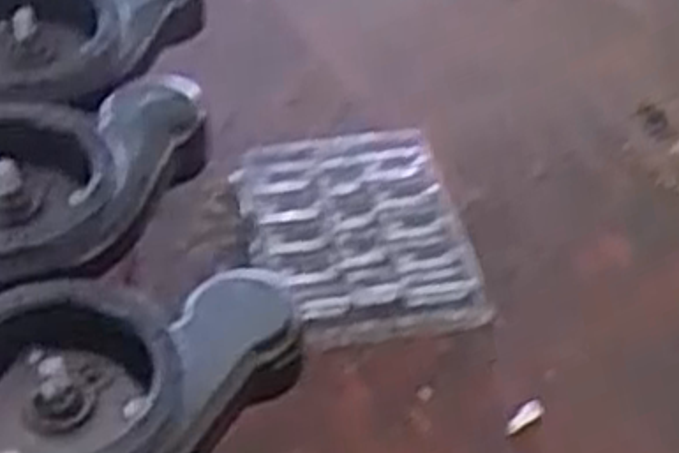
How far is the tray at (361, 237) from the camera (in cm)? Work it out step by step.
Edges: (246, 259), (465, 227)
True span ≈ 14.6 cm
Span in pixels = sqrt((465 - 246)^2 + (259 - 227)^2) = 221 px
Focal length ≈ 1280 px
Distance from the camera = focal length * true span / span in pixels = 1280 * 14.6 / 221 = 84.6 cm
